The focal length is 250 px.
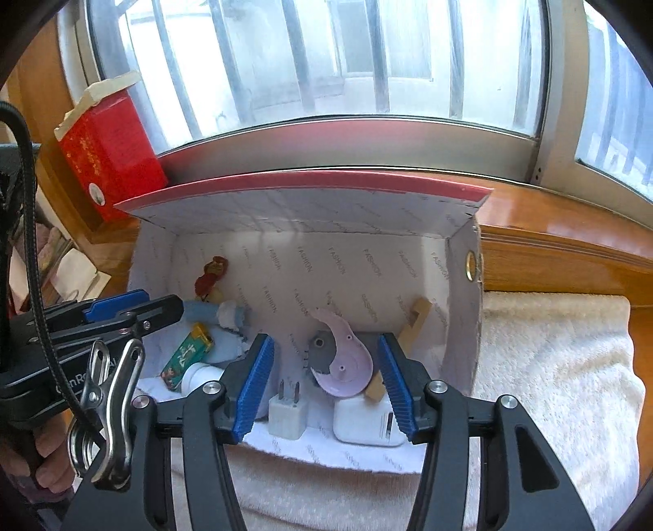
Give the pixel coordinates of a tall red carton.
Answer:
(110, 151)

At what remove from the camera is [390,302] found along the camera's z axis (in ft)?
0.602

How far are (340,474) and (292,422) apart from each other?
0.059 metres

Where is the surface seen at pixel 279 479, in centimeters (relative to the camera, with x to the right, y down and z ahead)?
(-3.7, 16.4, 14.9)

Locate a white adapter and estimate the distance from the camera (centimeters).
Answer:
(359, 423), 15.3 centimeters

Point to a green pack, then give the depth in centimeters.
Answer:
(186,353), 18.7 centimeters

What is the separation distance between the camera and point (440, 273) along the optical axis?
7.05 inches

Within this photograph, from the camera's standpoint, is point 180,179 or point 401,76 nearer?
point 401,76

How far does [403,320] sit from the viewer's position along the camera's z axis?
0.179m

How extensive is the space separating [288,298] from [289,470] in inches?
5.69

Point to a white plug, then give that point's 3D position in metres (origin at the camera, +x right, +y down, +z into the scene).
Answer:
[288,417], at (-0.028, 0.103, 0.159)

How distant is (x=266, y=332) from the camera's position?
0.656 ft

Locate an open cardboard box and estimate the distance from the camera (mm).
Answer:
[306, 213], 175 mm

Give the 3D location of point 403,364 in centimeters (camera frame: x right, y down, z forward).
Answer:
(3.0, 3.6, 9.1)

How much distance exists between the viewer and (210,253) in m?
0.229

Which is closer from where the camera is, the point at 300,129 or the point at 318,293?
the point at 318,293

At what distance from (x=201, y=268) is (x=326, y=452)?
7.83 inches

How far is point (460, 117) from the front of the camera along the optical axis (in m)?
0.297

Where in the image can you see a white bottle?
(200,378)

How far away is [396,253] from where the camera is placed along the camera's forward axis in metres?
0.189

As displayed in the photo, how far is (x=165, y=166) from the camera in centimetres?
33.6

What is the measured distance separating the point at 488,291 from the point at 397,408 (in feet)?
0.620

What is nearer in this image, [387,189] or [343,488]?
[387,189]
